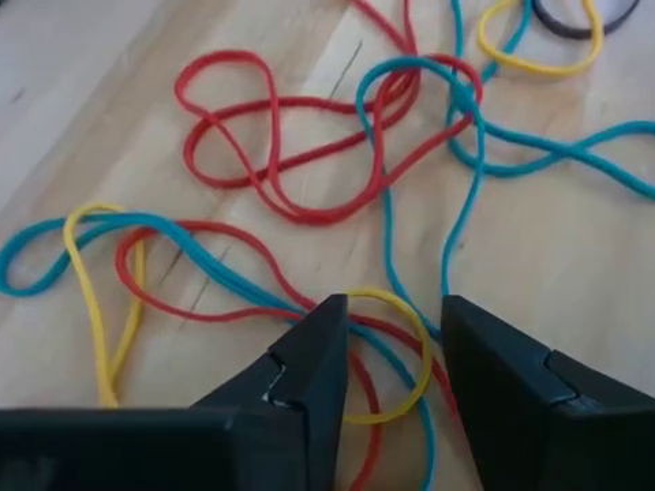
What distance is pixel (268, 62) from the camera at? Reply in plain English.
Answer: Pixel (268, 62) appears at a camera distance of 15.8 cm.
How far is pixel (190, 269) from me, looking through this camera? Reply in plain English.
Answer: Seen from the camera, pixel (190, 269) lies at a depth of 12.7 cm.
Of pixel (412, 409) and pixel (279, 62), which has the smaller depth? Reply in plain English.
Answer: Between pixel (279, 62) and pixel (412, 409), the nearer to the camera turns out to be pixel (412, 409).
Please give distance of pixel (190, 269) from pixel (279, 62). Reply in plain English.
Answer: Between pixel (190, 269) and pixel (279, 62), the distance is 8.0 cm.
